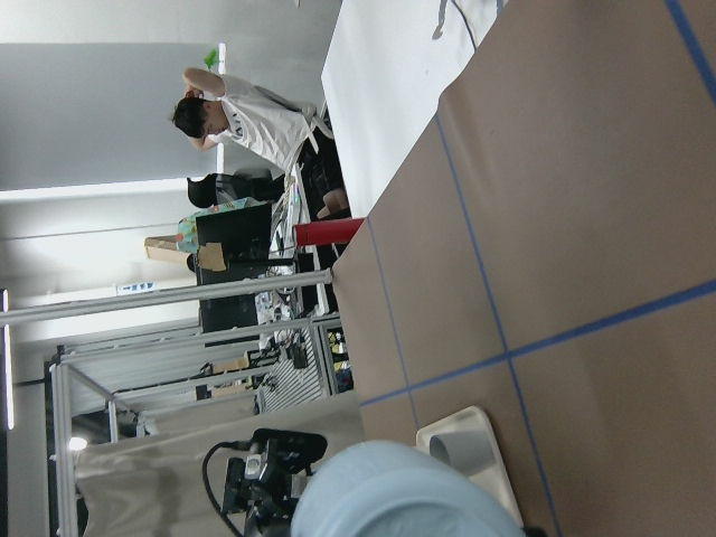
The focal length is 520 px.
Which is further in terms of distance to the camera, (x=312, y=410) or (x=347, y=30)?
(x=312, y=410)

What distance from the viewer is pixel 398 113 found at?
1218mm

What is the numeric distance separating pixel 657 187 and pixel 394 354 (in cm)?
75.3

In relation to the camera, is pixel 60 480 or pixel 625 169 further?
pixel 60 480

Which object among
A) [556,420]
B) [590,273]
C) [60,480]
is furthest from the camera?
[60,480]

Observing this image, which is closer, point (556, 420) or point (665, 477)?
point (665, 477)

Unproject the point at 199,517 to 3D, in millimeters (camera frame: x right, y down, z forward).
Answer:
(-547, 859, 1771)

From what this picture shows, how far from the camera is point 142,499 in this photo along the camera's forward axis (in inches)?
68.49

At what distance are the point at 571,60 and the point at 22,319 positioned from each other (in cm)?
137.3

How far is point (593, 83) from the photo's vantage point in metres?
0.526

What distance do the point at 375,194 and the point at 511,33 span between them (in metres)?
0.800

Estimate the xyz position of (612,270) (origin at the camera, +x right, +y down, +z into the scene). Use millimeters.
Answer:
(262, 3, 535)

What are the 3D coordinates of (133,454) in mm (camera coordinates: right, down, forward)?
(-767, 638, 1756)

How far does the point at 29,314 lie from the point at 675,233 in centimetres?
142.6

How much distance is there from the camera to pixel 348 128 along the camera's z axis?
5.129ft

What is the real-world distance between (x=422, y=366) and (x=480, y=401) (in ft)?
0.698

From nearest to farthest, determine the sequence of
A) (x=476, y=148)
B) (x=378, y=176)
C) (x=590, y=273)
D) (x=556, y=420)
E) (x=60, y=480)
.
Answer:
(x=590, y=273)
(x=556, y=420)
(x=476, y=148)
(x=378, y=176)
(x=60, y=480)

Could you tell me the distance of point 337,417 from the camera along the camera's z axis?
1954 millimetres

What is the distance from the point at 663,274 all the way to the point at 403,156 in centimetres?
80.9

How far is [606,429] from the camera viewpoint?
569mm

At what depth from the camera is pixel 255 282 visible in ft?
4.826

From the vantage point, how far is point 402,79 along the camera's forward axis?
3.863 feet

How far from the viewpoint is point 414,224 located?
97.4 centimetres
